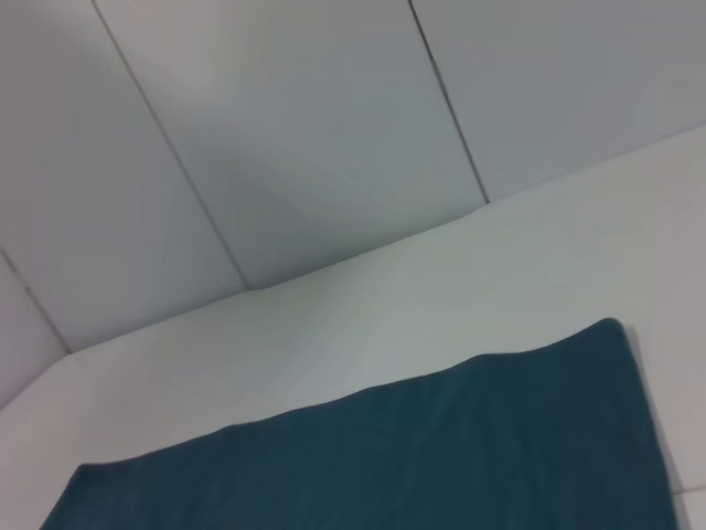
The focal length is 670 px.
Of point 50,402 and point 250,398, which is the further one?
point 50,402

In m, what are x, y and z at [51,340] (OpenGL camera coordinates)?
(-0.531, -0.124, -1.163)

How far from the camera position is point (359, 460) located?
0.490m

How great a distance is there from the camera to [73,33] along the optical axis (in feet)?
3.036

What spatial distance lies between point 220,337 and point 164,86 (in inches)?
13.86

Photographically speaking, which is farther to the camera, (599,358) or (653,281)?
(653,281)

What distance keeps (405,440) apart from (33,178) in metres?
0.815

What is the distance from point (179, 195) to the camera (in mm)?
989

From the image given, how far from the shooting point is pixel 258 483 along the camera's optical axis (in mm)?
523

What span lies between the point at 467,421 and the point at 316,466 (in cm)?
12.1

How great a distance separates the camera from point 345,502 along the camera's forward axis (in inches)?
17.77

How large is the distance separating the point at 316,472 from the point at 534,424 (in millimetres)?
166

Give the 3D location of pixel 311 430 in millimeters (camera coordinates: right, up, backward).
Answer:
(-40, -136, -562)

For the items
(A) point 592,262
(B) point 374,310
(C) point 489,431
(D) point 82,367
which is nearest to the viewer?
(C) point 489,431

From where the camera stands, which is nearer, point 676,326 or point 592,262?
point 676,326

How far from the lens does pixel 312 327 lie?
2.558 ft

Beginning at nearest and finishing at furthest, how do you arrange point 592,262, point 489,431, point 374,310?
point 489,431 < point 592,262 < point 374,310

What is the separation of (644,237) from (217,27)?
22.98 inches

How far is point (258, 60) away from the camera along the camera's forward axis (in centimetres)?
87.4

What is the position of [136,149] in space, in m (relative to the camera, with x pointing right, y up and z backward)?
(-0.323, 0.172, -0.975)

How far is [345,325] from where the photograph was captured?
74.3cm

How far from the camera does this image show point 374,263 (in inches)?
35.25

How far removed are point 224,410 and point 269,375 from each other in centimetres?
5.8
